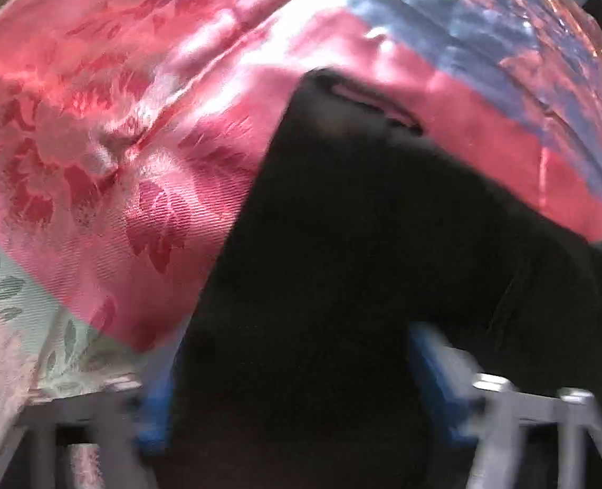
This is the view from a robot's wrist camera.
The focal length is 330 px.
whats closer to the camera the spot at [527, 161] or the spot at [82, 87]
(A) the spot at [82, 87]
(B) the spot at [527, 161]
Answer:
A
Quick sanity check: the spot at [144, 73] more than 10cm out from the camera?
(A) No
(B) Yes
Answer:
B
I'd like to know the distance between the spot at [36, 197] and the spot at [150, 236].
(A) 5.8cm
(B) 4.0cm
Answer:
A
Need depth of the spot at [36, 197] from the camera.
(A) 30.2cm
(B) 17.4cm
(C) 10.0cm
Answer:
C
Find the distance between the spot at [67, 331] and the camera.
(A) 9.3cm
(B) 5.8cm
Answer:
A
